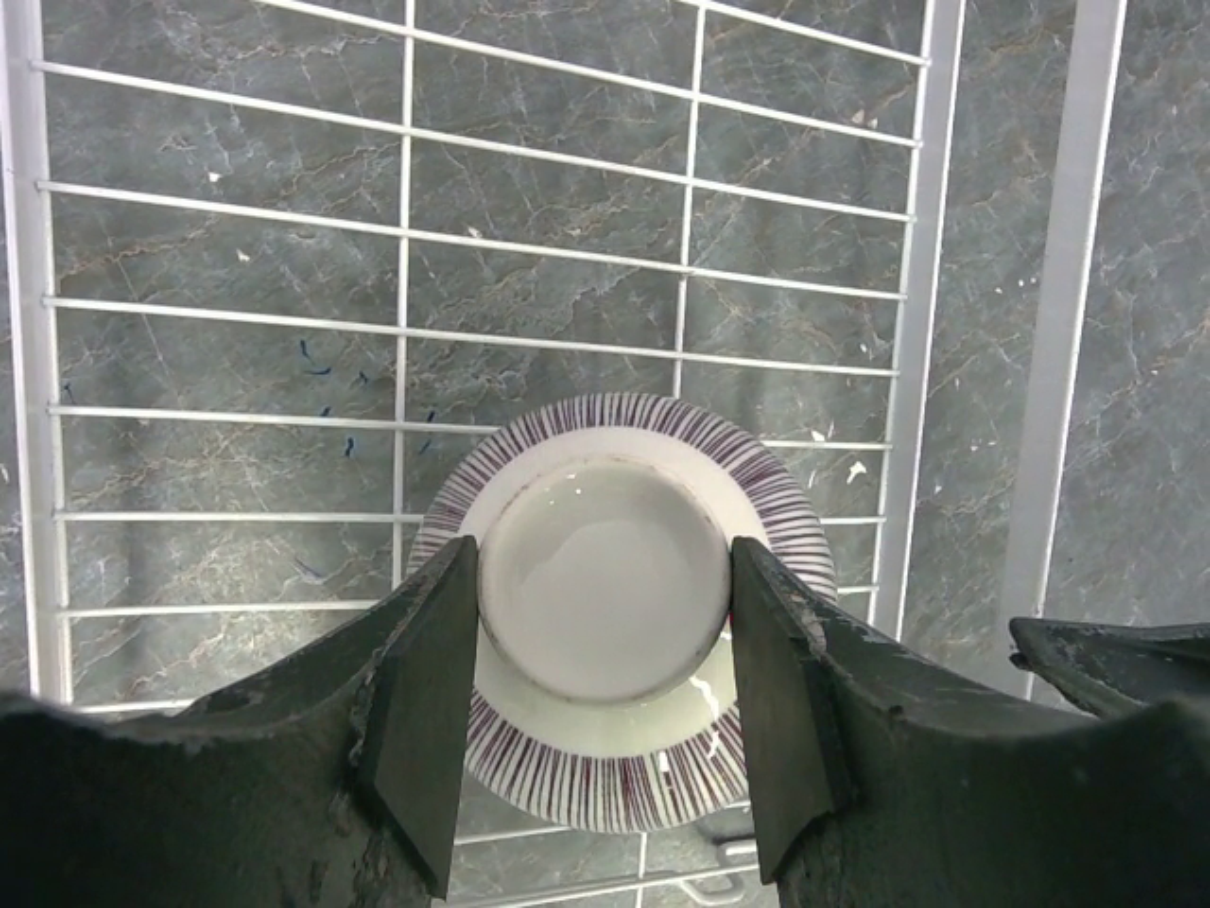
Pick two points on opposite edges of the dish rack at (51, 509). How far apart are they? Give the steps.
True span ≈ 25.8 cm
Opposite edges: (16, 358), (929, 358)
Span in pixels = 929 - 16 = 913 px
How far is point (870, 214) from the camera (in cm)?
29.9
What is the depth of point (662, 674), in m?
0.139
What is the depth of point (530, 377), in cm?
26.3
